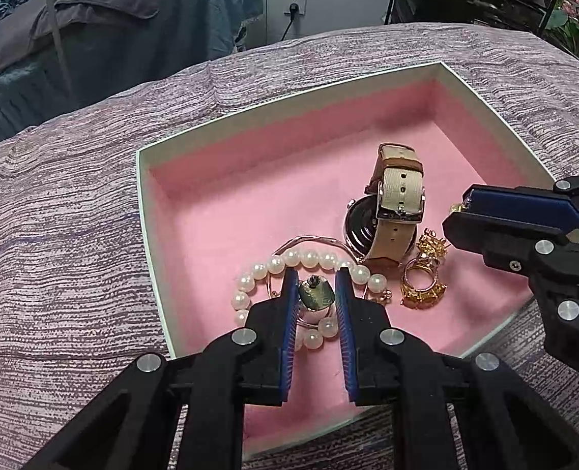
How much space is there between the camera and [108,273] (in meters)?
0.165

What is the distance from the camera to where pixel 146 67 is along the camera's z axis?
57.4cm

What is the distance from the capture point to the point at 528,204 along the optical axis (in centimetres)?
10.1

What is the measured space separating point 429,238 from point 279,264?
0.267ft

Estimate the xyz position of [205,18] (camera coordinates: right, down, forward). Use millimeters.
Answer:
(-198, -470, 553)

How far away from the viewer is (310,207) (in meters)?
0.179

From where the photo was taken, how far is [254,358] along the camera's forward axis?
0.260 ft

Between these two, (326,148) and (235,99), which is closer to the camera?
(326,148)

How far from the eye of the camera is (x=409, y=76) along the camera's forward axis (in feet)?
0.547

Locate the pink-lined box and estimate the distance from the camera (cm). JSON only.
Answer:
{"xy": [148, 193], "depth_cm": 14.1}

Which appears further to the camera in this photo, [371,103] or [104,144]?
[104,144]

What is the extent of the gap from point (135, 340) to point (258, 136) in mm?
132

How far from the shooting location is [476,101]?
5.90 inches

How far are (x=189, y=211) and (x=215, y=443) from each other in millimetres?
148

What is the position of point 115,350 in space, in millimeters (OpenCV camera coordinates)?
(-95, 65, 143)

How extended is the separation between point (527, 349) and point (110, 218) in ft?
0.862

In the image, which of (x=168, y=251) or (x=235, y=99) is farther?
(x=235, y=99)

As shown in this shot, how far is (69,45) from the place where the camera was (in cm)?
44.5
